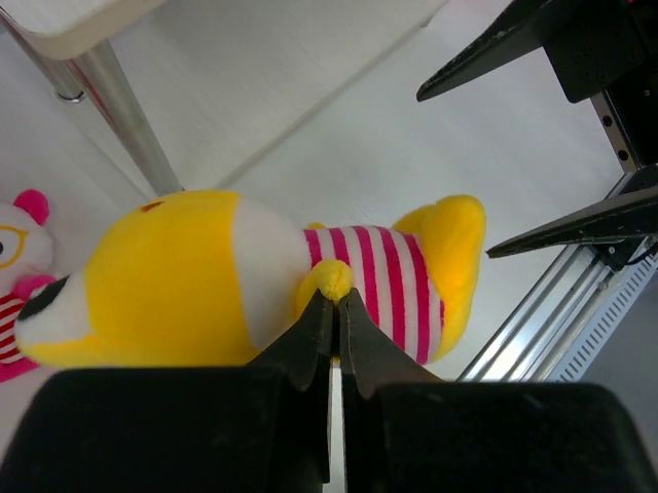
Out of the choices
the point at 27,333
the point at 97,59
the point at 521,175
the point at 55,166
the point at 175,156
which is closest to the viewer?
the point at 27,333

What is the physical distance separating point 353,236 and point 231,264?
2.12 inches

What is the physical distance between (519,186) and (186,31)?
19.51 inches

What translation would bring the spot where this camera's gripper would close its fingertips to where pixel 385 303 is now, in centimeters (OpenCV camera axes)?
(1.9, 0.3, 1.2)

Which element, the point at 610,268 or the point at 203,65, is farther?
the point at 610,268

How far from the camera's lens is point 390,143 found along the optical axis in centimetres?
56.3

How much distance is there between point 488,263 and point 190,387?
1.883 ft

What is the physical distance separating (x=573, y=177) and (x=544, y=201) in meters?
0.072

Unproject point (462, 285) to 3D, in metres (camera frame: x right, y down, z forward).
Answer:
(0.053, 0.016, 0.167)

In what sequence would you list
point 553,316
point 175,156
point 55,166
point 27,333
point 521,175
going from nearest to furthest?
point 27,333, point 175,156, point 55,166, point 553,316, point 521,175

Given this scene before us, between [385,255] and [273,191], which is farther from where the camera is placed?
[273,191]

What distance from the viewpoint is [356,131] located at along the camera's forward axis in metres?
0.555

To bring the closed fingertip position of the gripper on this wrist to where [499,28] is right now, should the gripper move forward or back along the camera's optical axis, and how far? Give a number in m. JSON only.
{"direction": "forward", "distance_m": 0.032}

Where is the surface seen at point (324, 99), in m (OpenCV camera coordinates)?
(-0.012, -0.182, 0.493)

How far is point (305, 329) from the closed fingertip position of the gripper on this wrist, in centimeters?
4.8

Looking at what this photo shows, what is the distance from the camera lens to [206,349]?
0.142m

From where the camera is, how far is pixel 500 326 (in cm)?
54.7

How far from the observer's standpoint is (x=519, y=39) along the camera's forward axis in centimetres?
18.9

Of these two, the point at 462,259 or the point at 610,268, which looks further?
the point at 610,268

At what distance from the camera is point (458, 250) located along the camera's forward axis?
0.167 metres

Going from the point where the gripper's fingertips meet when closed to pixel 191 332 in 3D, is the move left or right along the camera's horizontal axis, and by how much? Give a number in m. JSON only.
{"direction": "left", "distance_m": 0.052}

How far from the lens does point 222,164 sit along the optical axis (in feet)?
1.468

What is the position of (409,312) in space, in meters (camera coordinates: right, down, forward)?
(0.031, 0.027, 0.163)

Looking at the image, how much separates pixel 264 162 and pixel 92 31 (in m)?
0.357

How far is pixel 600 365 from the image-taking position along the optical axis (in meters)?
0.565

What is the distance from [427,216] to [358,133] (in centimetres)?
40.0

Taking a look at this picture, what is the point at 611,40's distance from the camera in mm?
186
